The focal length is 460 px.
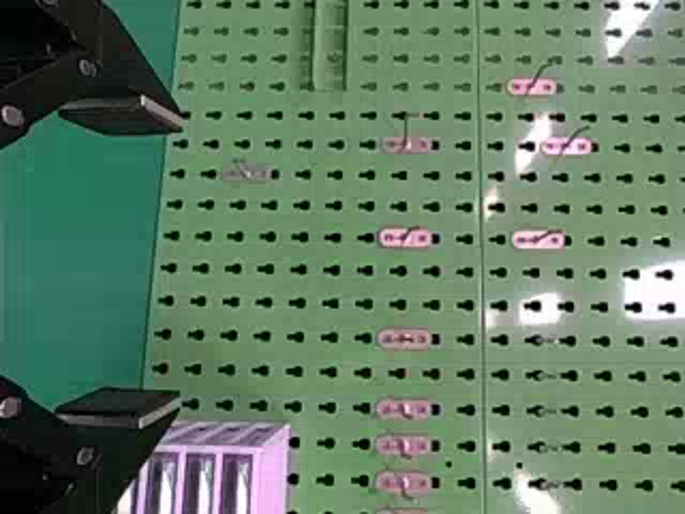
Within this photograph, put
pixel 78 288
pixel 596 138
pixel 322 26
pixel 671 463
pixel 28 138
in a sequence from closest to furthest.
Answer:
pixel 28 138 → pixel 78 288 → pixel 671 463 → pixel 596 138 → pixel 322 26

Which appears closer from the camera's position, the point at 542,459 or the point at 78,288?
the point at 78,288

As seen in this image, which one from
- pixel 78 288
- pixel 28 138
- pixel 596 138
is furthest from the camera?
pixel 596 138

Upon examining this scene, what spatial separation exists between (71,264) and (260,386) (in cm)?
29.2

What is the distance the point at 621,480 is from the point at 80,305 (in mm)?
748

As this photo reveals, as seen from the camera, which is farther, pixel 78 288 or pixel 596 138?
pixel 596 138

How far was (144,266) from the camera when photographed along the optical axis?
0.707 metres

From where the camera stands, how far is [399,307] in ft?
2.313

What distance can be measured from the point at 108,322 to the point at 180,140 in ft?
1.015

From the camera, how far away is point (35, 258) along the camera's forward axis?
50.6cm

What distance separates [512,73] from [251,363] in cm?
60.9

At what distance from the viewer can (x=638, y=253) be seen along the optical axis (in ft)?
2.154

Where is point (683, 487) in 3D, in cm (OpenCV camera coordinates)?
(48.9, 33.0, 61.2)

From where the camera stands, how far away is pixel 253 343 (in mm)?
696

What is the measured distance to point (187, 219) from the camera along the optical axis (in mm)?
739

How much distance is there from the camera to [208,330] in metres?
0.706

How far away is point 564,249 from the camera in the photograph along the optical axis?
2.194ft

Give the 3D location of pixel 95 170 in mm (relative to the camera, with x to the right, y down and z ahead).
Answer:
(-303, -107, 596)

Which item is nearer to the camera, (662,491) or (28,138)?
(28,138)

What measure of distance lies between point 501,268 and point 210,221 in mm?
453

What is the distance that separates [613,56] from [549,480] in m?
0.664

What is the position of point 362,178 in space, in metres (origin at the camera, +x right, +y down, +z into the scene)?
(0.033, -0.121, 0.719)

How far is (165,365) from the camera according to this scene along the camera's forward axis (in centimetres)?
72.1
